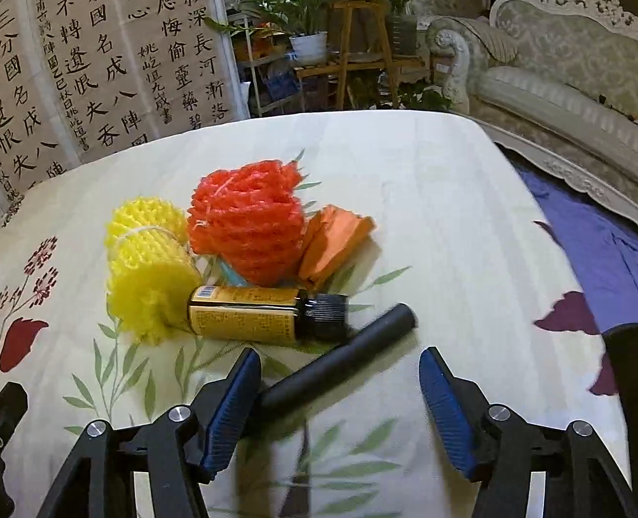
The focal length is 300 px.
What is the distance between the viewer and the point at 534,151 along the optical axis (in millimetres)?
1146

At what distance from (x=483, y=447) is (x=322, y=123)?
0.303 metres

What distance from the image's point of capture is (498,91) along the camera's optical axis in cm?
110.9

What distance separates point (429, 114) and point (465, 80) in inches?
53.07

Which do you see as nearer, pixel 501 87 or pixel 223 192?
pixel 223 192

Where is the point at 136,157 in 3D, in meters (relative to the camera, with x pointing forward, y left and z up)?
(0.319, 0.232, 0.131)

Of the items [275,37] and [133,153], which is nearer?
[133,153]

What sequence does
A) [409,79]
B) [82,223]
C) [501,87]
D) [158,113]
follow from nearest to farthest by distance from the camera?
[82,223]
[158,113]
[501,87]
[409,79]

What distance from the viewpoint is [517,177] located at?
20.1cm

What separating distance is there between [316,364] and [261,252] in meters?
0.052

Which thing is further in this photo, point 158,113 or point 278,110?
point 278,110

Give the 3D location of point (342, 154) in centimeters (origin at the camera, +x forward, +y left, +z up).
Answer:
(24.1, -1.9, 8.6)

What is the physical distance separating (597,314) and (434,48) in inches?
57.36

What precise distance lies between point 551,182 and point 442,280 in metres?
1.550

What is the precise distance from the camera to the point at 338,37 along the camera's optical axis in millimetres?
1009

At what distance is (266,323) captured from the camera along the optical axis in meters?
0.122

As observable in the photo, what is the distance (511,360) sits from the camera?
0.111 m

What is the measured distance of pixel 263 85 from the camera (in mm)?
1274

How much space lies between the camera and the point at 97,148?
0.757 m

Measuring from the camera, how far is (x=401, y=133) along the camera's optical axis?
0.258 m

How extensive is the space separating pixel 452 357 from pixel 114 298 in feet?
0.518

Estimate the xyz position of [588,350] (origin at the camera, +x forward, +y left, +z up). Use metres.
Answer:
(0.103, -0.135, -0.044)

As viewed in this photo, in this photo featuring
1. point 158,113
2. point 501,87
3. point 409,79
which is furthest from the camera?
point 409,79
